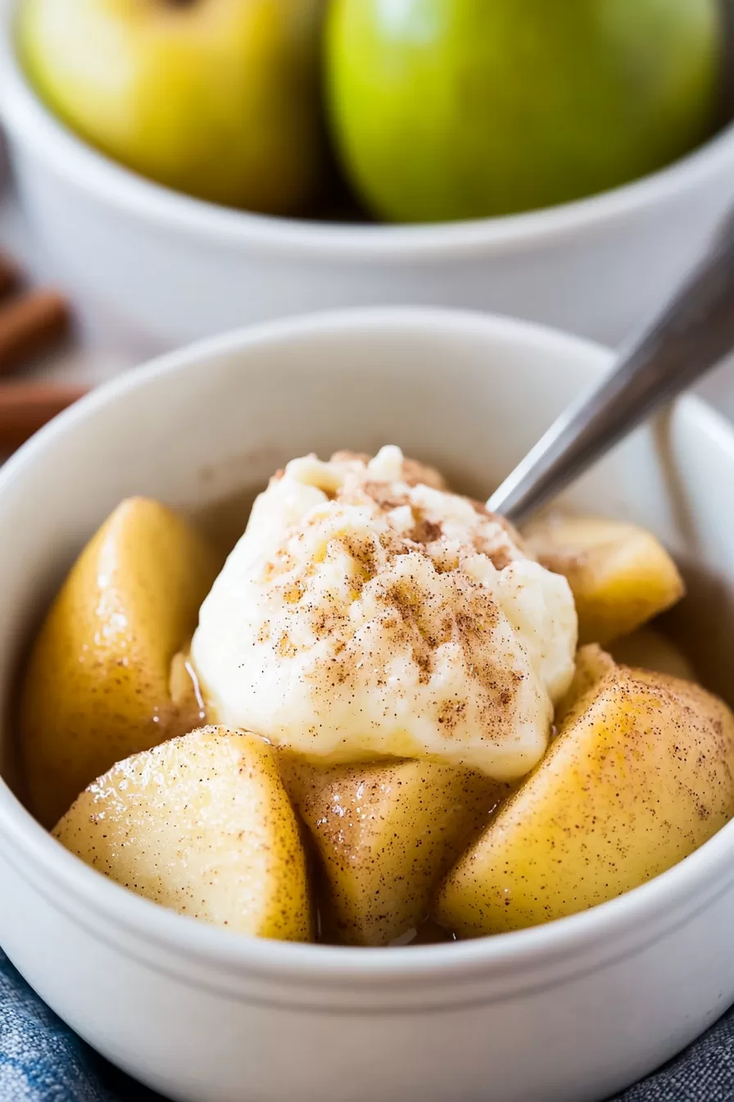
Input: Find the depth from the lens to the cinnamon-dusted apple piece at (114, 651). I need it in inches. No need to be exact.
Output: 11 in
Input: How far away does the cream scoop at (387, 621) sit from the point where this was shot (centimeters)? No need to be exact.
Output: 27 cm
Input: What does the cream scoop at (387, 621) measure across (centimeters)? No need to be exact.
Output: 5 cm
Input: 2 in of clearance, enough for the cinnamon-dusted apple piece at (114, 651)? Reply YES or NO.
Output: YES
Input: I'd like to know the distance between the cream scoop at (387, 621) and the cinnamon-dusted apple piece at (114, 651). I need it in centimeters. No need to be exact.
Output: 5 cm
